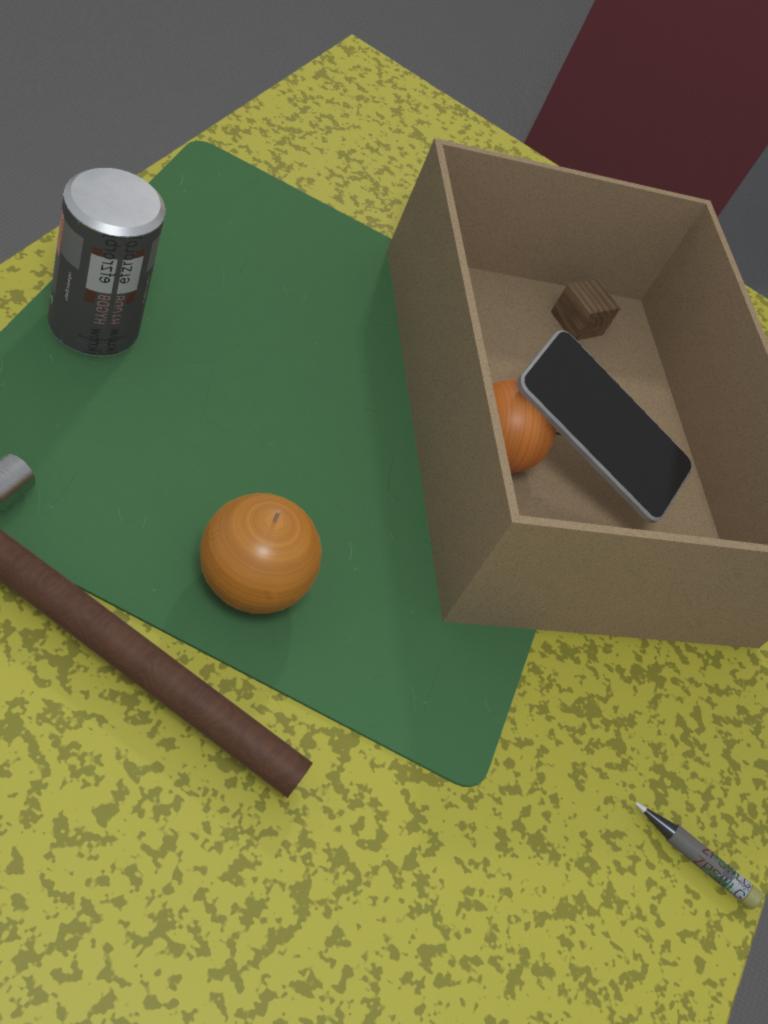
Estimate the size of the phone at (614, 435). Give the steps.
Real size: about 15.0 cm
Edges: (537, 355), (674, 497)
Apparent size = sqrt((674 - 537)^2 + (497 - 355)^2) = 197 px
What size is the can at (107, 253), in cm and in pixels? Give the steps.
Real size: about 13.2 cm
Edges: (94, 355), (118, 169)
Apparent size = sqrt((118 - 94)^2 + (355 - 169)^2) = 188 px
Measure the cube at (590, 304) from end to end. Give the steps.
Real size: about 4.9 cm
Edges: (562, 327), (607, 292)
Apparent size = sqrt((607 - 562)^2 + (327 - 292)^2) = 57 px
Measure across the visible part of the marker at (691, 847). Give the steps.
Real size: about 9.7 cm
Edges: (636, 802), (759, 903)
Apparent size = sqrt((759 - 636)^2 + (903 - 802)^2) = 159 px
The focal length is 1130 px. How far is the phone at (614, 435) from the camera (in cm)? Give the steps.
Depth = focal length * real size / apparent size = 1130 * 15.0 / 197 = 86.0 cm
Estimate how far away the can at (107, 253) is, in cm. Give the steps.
Depth = focal length * real size / apparent size = 1130 * 13.2 / 188 = 79.3 cm
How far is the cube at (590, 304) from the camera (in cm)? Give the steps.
Depth = focal length * real size / apparent size = 1130 * 4.9 / 57 = 97.1 cm
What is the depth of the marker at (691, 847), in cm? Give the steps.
Depth = focal length * real size / apparent size = 1130 * 9.7 / 159 = 68.9 cm
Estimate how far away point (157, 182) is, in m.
0.957
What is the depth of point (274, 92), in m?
1.094
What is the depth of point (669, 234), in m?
1.013
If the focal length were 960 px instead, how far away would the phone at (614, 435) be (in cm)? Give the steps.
Depth = focal length * real size / apparent size = 960 * 15.0 / 197 = 73.1 cm
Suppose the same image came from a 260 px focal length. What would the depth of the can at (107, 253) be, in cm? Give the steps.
Depth = focal length * real size / apparent size = 260 * 13.2 / 188 = 18.3 cm
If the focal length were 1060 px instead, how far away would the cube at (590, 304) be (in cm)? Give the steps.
Depth = focal length * real size / apparent size = 1060 * 4.9 / 57 = 91.1 cm
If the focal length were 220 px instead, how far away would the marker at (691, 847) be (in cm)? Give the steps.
Depth = focal length * real size / apparent size = 220 * 9.7 / 159 = 13.4 cm
